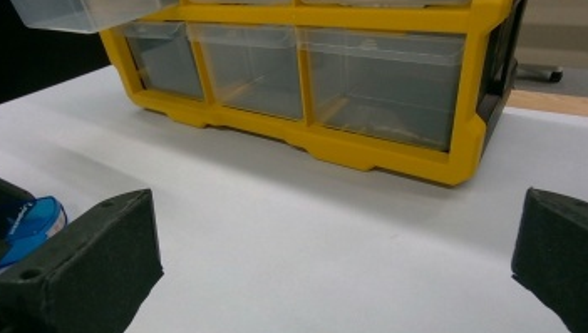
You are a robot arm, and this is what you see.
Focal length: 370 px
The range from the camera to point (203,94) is 37 centimetres.
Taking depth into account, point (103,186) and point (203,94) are 13 centimetres apart.
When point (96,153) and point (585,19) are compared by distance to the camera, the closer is point (96,153).
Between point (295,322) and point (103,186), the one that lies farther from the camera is point (103,186).
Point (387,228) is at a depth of 23 centimetres.
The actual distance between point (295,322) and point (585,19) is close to 117 centimetres.
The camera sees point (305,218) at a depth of 25 centimetres.
